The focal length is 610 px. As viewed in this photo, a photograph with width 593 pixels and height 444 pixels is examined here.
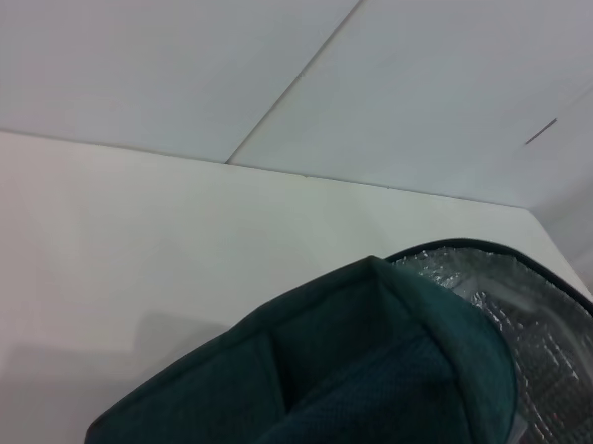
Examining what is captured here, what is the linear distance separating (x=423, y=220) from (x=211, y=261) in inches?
12.41

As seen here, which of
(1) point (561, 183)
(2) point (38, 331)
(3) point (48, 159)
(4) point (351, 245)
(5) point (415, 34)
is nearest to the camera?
(2) point (38, 331)

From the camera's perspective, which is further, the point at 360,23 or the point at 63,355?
the point at 360,23

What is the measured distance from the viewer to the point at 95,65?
35.3 cm

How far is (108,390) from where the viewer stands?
0.307 meters

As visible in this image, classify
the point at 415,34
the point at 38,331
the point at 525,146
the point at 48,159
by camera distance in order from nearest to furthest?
1. the point at 38,331
2. the point at 48,159
3. the point at 415,34
4. the point at 525,146

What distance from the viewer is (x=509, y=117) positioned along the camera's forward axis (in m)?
0.628

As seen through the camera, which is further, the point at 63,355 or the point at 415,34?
the point at 415,34

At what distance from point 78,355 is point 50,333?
0.058 ft

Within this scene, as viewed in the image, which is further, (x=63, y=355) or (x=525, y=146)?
(x=525, y=146)

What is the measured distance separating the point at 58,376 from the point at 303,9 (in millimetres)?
254

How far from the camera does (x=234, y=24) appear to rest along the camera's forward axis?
37.0cm

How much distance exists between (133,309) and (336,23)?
224 mm

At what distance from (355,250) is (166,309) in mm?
219

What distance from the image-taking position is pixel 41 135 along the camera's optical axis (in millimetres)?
381

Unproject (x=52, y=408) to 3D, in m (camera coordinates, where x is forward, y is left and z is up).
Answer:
(0.283, 0.112, -0.086)

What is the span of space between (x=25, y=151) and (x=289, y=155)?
0.215 metres

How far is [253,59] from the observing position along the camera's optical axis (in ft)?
1.316

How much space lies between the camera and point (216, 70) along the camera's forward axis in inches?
15.59

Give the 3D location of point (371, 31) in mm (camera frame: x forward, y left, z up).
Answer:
(426, -52, 132)

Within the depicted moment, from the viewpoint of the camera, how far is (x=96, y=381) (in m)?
0.306

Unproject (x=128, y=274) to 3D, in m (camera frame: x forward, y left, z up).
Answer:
(0.360, 0.099, -0.031)

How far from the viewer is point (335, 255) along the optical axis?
0.513 m
